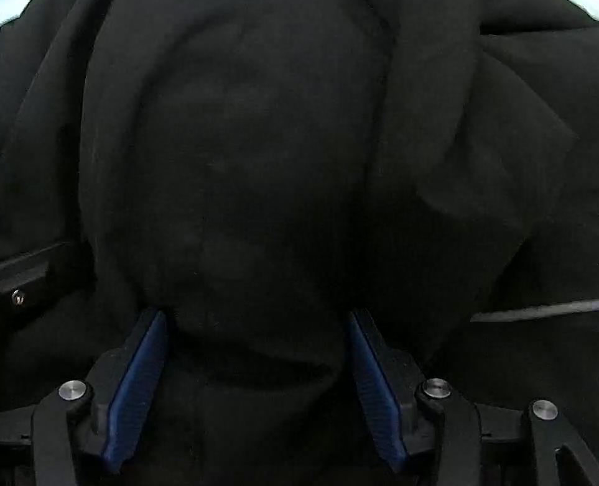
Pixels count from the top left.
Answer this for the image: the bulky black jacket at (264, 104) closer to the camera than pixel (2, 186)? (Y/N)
Y
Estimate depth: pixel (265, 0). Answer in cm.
roughly 9.6 centimeters
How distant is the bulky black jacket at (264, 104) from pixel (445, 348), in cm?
roughly 8.9 centimeters
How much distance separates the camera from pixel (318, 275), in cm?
roughly 10.5 centimeters
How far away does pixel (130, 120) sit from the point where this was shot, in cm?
roughly 9.7 centimeters
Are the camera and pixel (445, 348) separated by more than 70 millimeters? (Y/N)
Y
